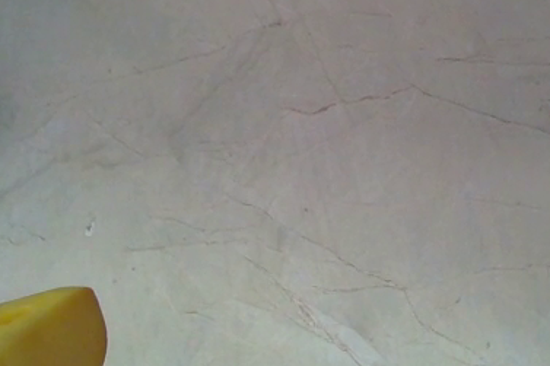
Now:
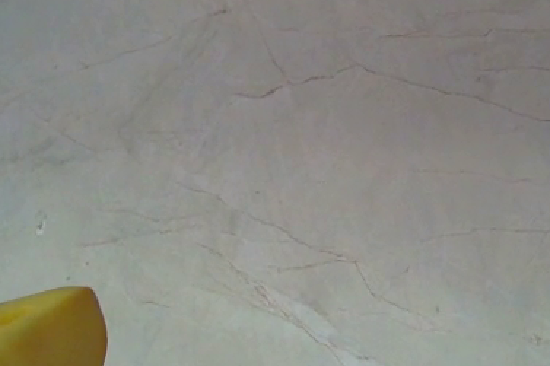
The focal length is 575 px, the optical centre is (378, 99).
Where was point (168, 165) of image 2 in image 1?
[217, 176]
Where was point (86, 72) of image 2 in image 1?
[139, 77]
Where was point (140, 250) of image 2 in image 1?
[186, 259]
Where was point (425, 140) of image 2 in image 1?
[481, 169]
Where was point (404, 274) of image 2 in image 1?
[454, 306]
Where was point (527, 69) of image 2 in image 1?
out of view
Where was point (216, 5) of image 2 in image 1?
[271, 17]
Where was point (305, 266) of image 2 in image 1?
[352, 289]
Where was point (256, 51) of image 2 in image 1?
[309, 66]
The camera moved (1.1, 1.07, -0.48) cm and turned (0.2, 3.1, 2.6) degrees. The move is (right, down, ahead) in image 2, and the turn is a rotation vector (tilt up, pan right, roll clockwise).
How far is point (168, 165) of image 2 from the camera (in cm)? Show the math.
Match in image 1: (217, 176)
Lens distortion: small
Corrected for the turn = (217, 176) rotated by (-0.2, -3.1, -2.6) degrees = (187, 187)
Parallax in y = 187 - 165 = 22 px
Pixels from centre = 187 - 99 = 88 px
Depth = (focal length * move down - pixels from centre * move ahead) / parallax = (575 * 1.07 - 88 * (-0.48)) / 22 = (615.25 - (-42.24)) / 22 = 657.49 / 22 = 29.9 cm
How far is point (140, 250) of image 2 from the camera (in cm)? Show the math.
Match in image 1: (186, 259)
Lens distortion: small
Corrected for the turn = (186, 259) rotated by (-0.2, -3.1, -2.6) degrees = (158, 274)
Parallax in y = 274 - 250 = 24 px
Pixels from centre = 274 - 99 = 175 px
Depth = (focal length * move down - pixels from centre * move ahead) / parallax = (575 * 1.07 - 175 * (-0.48)) / 24 = (615.25 - (-84)) / 24 = 699.25 / 24 = 29.1 cm
